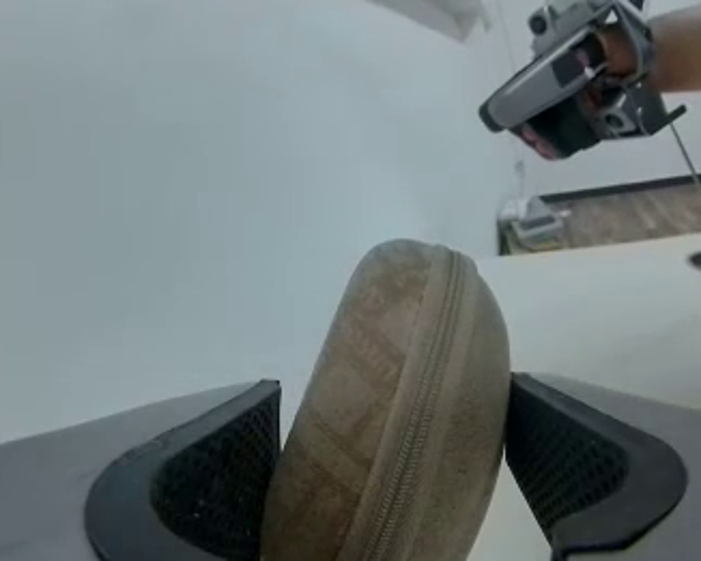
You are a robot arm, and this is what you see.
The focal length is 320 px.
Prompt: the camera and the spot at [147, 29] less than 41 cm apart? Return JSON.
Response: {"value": true}

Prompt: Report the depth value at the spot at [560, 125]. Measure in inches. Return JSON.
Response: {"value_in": 9}

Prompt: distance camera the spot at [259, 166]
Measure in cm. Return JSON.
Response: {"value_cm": 33}

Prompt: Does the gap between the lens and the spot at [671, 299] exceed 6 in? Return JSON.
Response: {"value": true}

